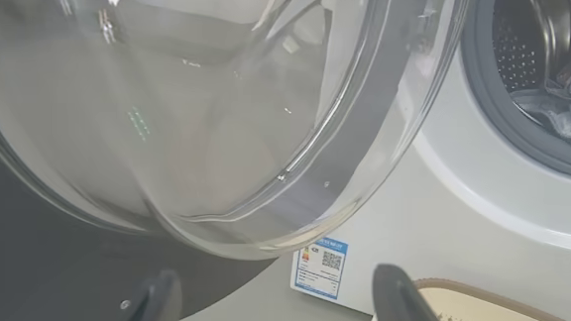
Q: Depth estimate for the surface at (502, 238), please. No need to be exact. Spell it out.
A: Fifty-four centimetres
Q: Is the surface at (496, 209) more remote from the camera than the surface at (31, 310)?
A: Yes
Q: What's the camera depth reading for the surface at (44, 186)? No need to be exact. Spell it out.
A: Twenty-two centimetres
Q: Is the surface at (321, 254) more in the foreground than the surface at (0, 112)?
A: No
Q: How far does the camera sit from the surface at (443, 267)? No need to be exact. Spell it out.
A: Fifty-nine centimetres
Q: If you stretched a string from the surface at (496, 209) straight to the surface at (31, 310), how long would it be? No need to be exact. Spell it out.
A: Forty-seven centimetres
